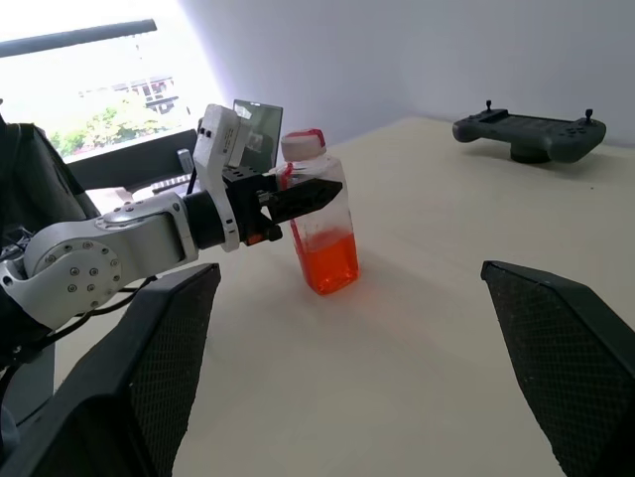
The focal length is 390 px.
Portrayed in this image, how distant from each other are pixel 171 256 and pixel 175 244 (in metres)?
0.010

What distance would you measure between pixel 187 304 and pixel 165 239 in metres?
0.245

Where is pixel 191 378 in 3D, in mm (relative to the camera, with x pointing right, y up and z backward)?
(-24, -28, -79)

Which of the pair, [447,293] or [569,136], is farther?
[569,136]

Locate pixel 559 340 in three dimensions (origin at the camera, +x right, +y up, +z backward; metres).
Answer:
(0.046, -0.019, -0.071)

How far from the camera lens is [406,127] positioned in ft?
2.792

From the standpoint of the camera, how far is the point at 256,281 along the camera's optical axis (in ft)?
1.483

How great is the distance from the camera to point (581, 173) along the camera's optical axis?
20.60 inches

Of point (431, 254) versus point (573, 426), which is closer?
point (573, 426)

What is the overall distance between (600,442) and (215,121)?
11.62 inches

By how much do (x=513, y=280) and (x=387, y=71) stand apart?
3.011ft

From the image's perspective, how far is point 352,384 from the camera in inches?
11.90

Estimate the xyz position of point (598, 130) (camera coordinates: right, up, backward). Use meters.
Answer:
(0.373, 0.142, -0.497)

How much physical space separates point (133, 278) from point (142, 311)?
252 millimetres

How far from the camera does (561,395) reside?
0.071m

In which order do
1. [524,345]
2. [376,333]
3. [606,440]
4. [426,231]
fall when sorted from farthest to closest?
[426,231]
[376,333]
[524,345]
[606,440]

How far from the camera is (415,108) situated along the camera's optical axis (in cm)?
88.0

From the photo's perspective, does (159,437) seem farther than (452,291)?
No

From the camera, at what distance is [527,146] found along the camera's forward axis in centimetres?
55.6

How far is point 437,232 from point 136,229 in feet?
1.096

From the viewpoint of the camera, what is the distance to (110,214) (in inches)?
12.18

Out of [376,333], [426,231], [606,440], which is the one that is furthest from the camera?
[426,231]

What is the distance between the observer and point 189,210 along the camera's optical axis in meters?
0.314
